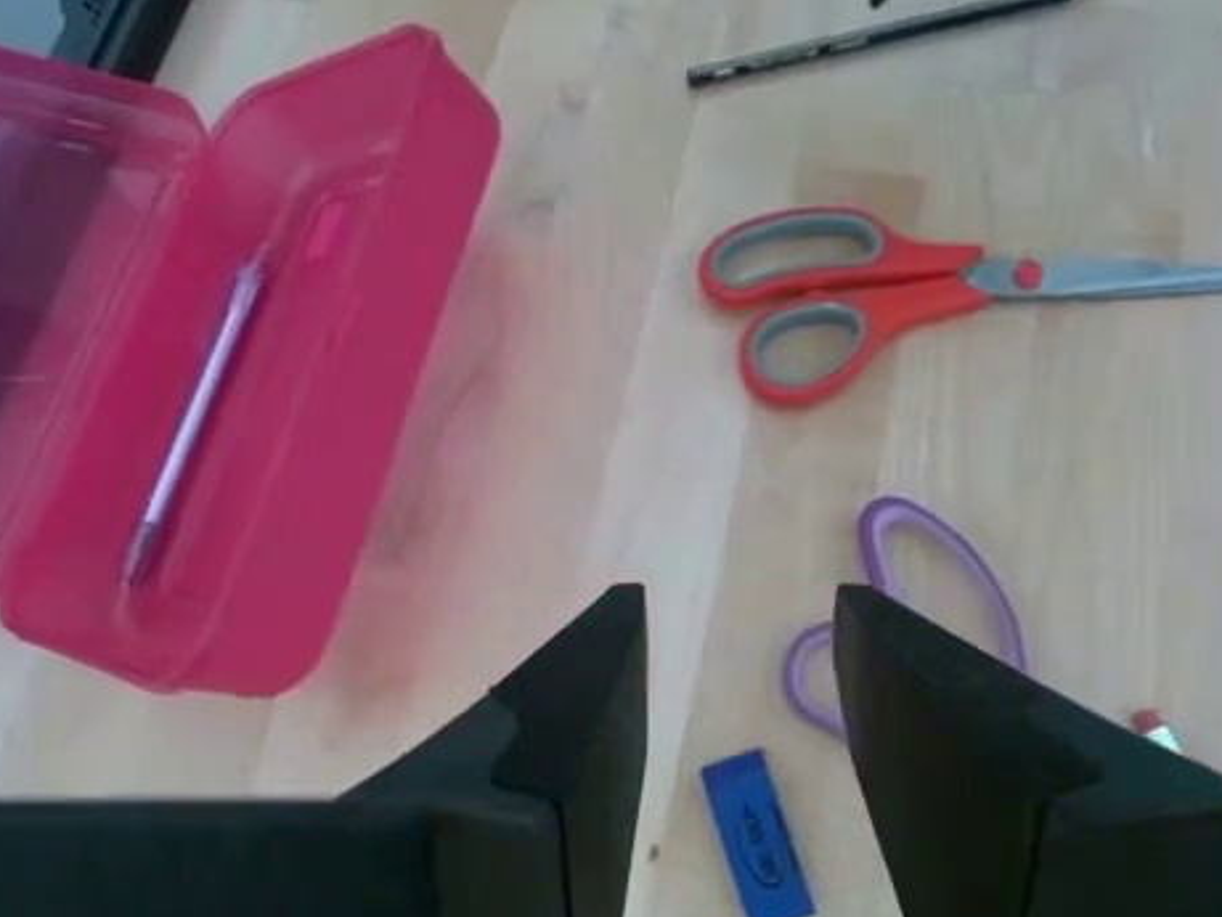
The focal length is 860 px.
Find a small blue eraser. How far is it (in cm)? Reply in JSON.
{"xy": [756, 844], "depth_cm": 25.7}
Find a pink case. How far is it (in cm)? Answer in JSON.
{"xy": [43, 218], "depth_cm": 35.3}
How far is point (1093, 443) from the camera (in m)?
0.287
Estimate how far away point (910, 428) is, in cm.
29.6
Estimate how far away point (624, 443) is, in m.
0.307
